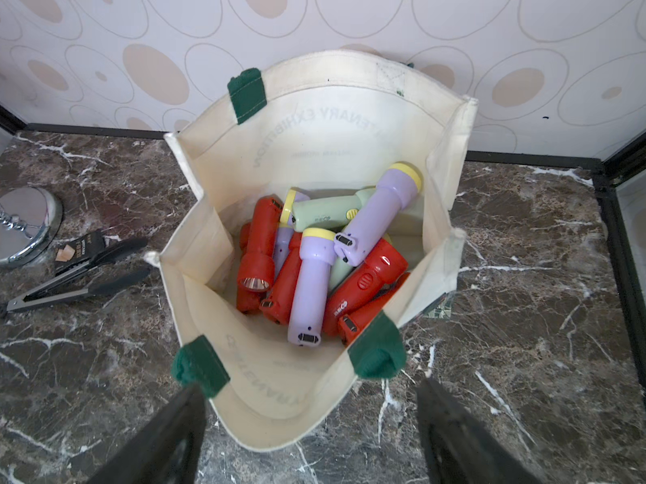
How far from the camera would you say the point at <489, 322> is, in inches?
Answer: 14.6 inches from the camera.
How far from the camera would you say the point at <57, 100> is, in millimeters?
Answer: Depth: 524 millimeters.
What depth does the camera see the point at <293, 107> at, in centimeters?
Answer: 28.7 centimeters, roughly.
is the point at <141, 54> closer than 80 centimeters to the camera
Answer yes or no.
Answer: Yes
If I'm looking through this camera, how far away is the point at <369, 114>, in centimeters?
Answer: Maybe 29.1 centimeters.
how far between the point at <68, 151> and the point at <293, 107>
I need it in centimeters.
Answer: roughly 54.7 centimeters
